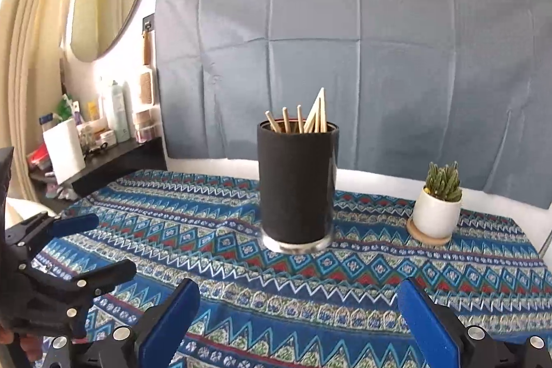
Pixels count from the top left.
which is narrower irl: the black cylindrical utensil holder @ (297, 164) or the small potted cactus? small potted cactus
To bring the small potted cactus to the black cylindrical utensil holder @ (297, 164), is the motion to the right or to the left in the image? left
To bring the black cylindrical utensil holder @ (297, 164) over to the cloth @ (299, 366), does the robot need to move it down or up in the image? down
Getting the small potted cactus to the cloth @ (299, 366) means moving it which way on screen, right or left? left
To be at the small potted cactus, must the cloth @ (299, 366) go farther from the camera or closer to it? farther
